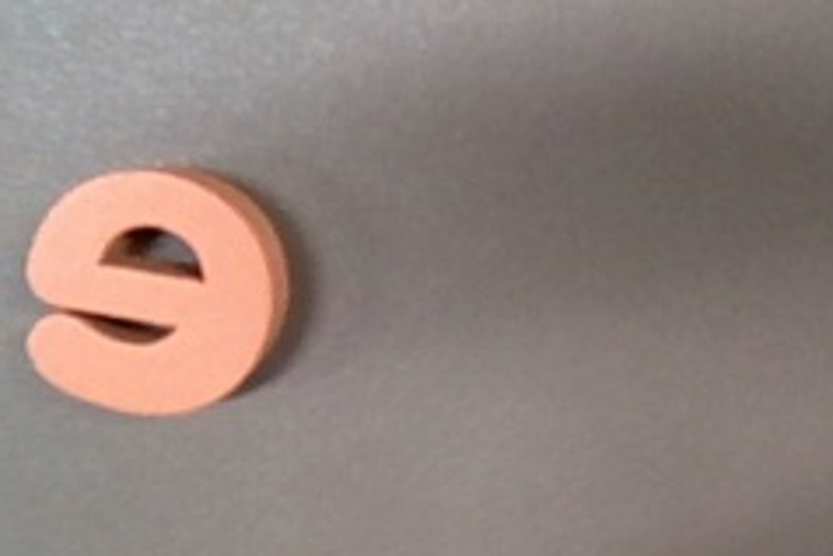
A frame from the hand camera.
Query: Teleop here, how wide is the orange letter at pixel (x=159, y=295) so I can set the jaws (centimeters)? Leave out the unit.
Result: 2.6
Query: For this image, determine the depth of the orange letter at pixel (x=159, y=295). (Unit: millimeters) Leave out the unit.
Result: 138
